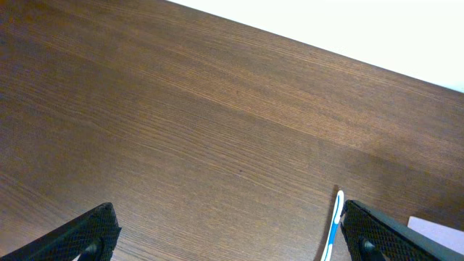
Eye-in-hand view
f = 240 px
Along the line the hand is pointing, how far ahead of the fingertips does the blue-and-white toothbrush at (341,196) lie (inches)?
Roughly 8.3 inches
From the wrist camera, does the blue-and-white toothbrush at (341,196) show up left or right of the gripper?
Right
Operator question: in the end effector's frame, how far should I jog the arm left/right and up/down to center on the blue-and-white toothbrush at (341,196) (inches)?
6.6 inches to the right, then 7.1 inches down
